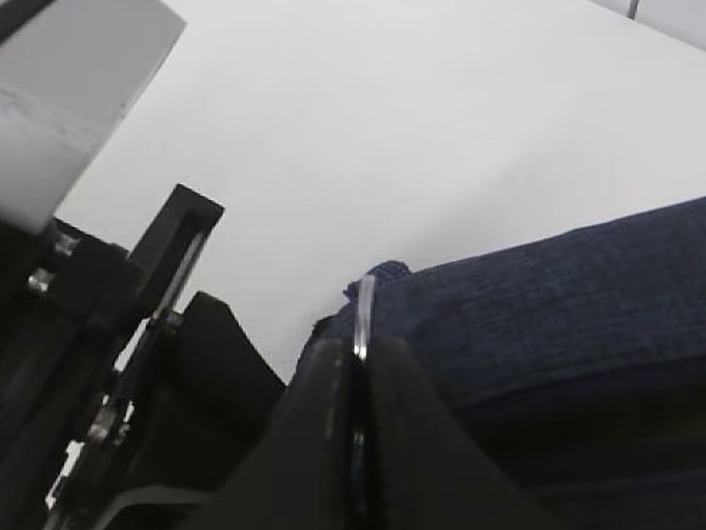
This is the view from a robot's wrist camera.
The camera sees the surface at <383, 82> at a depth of 0.534 meters.
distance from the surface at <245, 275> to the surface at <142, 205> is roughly 0.104 meters
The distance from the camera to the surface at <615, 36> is 0.530 meters.
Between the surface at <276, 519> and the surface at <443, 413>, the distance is 0.030 meters.
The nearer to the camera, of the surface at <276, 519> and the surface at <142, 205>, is the surface at <276, 519>.
